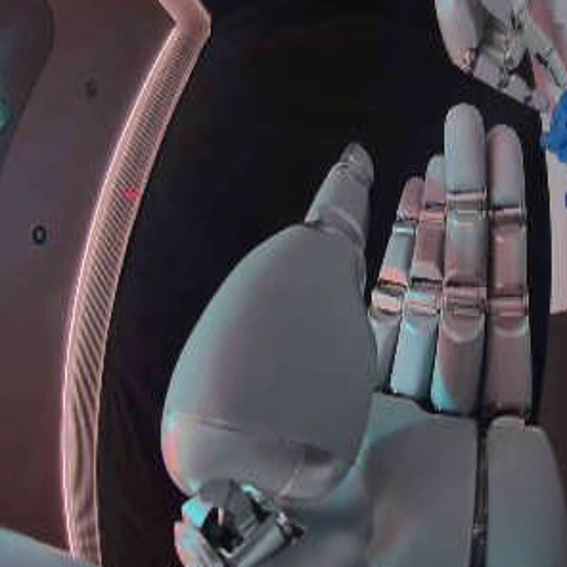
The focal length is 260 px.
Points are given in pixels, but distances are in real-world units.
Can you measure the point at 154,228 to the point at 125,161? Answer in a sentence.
A string stretched from the point at 154,228 to the point at 125,161 would measure 42.6 centimeters.
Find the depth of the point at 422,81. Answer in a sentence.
The z-distance from the camera to the point at 422,81 is 59.5 centimeters.
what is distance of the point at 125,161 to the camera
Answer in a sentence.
In camera coordinates, the point at 125,161 has a depth of 127.3 centimeters.
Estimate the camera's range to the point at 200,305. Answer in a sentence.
The distance from the camera to the point at 200,305 is 90.9 centimeters.
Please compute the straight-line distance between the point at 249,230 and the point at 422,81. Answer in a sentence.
The point at 249,230 and the point at 422,81 are 66.7 centimeters apart.
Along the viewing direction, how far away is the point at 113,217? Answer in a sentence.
From the lens, the point at 113,217 is about 125.7 centimeters away.
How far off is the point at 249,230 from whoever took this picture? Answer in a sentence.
In this image, the depth of the point at 249,230 is roughly 84.4 centimeters.
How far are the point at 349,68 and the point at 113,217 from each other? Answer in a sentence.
The vector from the point at 349,68 to the point at 113,217 has a length of 129.8 centimeters.
